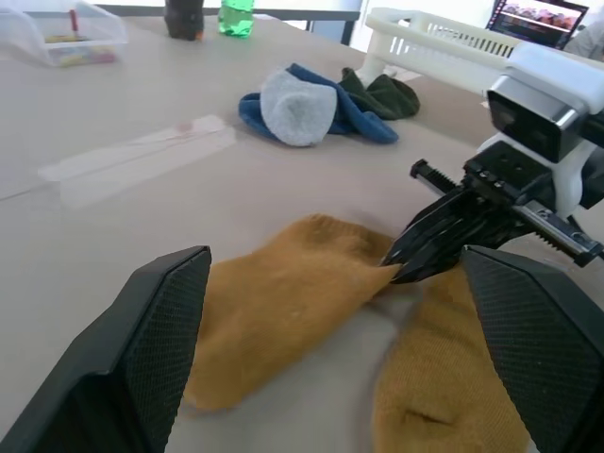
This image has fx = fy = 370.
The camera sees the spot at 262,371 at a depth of 164 millimeters.
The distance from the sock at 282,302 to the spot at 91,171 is 184 millimeters.
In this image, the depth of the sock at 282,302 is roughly 190 millimeters.
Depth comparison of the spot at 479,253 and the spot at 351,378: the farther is the spot at 351,378.
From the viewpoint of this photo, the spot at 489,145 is 235 millimeters away.
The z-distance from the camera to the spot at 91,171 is 270 millimeters.
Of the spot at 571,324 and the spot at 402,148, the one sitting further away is the spot at 402,148.
